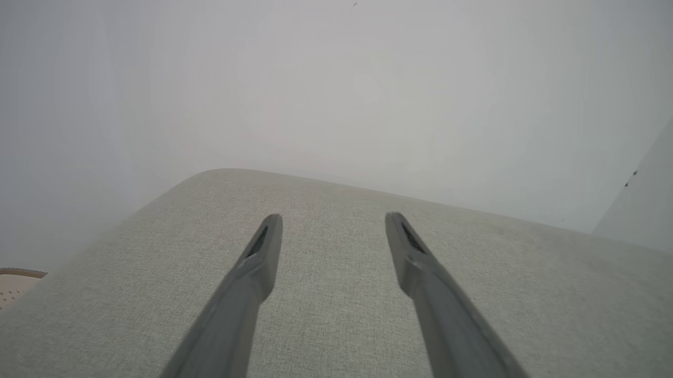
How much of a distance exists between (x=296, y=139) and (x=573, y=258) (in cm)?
57.8

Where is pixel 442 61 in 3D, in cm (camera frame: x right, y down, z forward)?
(23.5, -25.8, 55.7)

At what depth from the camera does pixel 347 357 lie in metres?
0.21

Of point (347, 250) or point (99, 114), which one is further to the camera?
point (99, 114)

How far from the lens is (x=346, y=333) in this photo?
0.745 feet

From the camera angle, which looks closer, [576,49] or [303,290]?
[303,290]

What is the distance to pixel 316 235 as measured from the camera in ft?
1.12

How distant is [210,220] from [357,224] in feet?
0.67

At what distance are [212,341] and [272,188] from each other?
0.41m

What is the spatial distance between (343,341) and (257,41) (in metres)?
0.59

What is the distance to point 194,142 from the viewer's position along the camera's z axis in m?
0.68

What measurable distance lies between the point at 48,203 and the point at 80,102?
0.25 metres

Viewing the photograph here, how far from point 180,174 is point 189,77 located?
26.5 centimetres

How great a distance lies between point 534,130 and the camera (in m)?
0.61

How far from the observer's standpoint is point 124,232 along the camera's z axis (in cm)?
31.9

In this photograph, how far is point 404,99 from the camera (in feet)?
1.95

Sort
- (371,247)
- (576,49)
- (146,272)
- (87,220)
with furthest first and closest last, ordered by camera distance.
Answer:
(87,220) > (576,49) > (371,247) > (146,272)

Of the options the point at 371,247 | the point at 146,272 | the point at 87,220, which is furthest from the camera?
the point at 87,220

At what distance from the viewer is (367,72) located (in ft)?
1.88

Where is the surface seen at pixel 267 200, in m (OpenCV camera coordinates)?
(-0.107, 0.032, 0.414)

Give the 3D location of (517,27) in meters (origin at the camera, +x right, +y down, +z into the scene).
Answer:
(0.380, -0.320, 0.522)

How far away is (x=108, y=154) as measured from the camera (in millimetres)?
678

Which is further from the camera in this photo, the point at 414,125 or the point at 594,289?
the point at 414,125
